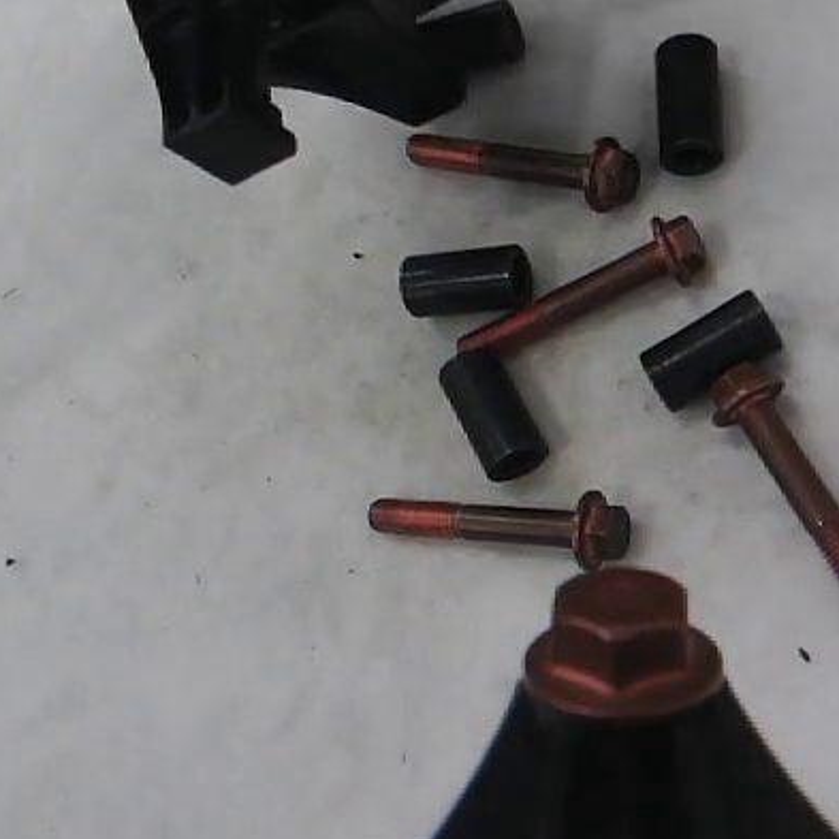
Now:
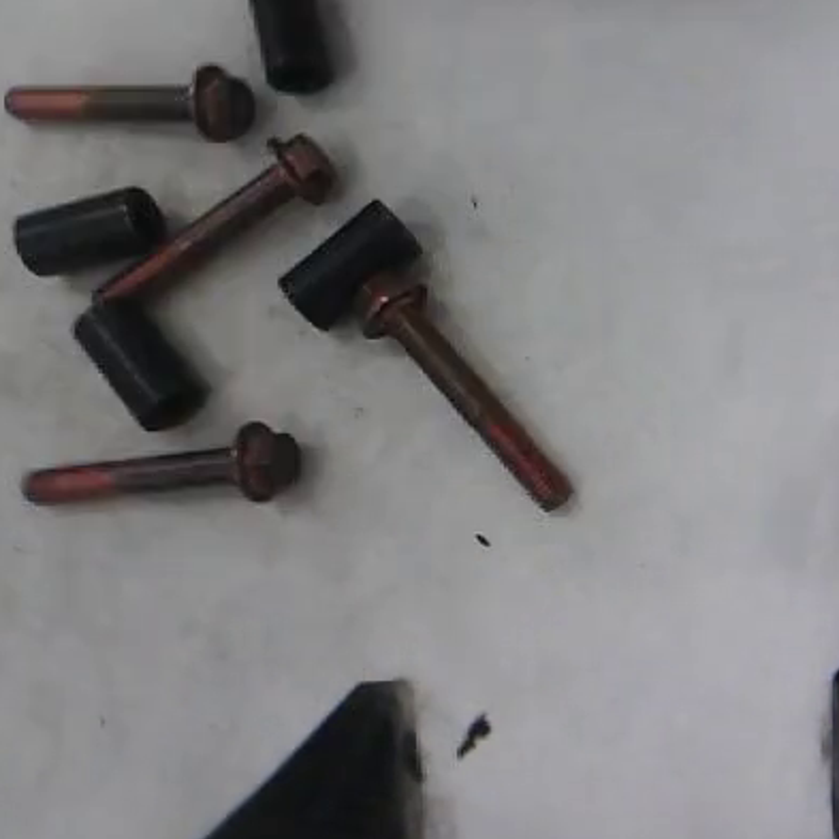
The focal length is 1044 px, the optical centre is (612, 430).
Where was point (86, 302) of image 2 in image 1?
[451, 347]
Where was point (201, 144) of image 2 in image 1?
[583, 210]
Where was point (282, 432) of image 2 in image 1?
[618, 504]
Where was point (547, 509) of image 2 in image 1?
out of view
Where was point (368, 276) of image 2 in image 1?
[729, 365]
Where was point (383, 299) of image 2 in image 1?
[742, 392]
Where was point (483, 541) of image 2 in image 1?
[805, 655]
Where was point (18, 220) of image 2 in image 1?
[404, 262]
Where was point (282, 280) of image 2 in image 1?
[642, 356]
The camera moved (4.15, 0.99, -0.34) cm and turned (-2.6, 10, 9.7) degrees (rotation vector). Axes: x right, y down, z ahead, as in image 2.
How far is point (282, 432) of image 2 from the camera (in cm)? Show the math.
Match in image 1: (618, 504)
Lens distortion: small
Corrected for the turn = (618, 504) rotated by (2.6, -10, -9.7) degrees = (444, 471)
Parallax in x = 444 − 282 = 162 px
Pixels from centre = 444 − 612 = -168 px
Depth = (focal length × move right − pixels from centre × move ahead) / parallax = (1044 × 4.15 − (-168) × (-0.34)) / 162 = (4332.6 − 57.12) / 162 = 4275.48 / 162 = 26.4 cm
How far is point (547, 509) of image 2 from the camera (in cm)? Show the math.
Match in image 1: out of view, so can't triangulate
Estimated depth ≈ 25.7 cm
